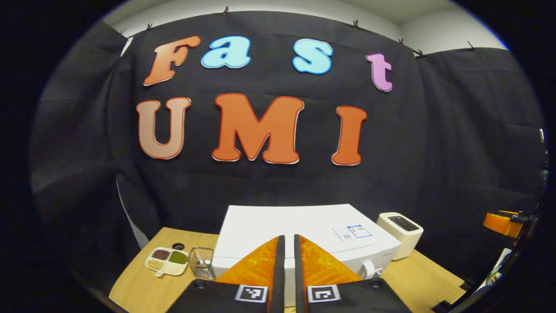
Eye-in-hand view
At what distance from the camera does point <249, 147> appear (cm)? Leave out the unit.
71.2
camera to point <315, 72> distance pls
[cm] Leave out the unit.
71.3
From where this photo was taken, how far away is point <371, 268> (cm)? Leave out the unit.
26.0
